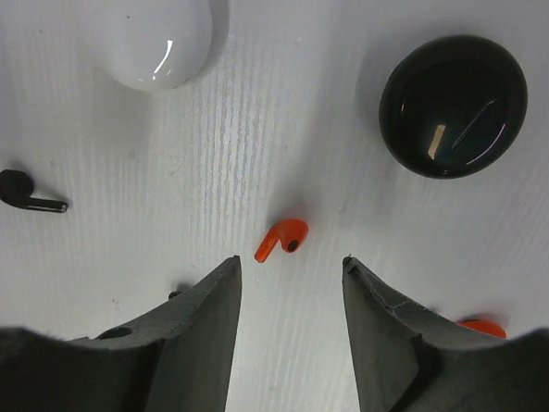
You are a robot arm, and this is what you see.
1. Which way is the glossy black round puck near column 454, row 102, left or right of the gripper jaws?
A) left
B) right
B)
2. Say how far the tool tip is from the small red stemmed plastic earbud near column 291, row 231. (in inches)
0.7 in
3. How far forward is the glossy black round puck near column 454, row 102, measured from the fingertips along where the gripper points?
A) 4.2 in
B) 0.5 in
C) 1.0 in
D) 2.1 in
C)
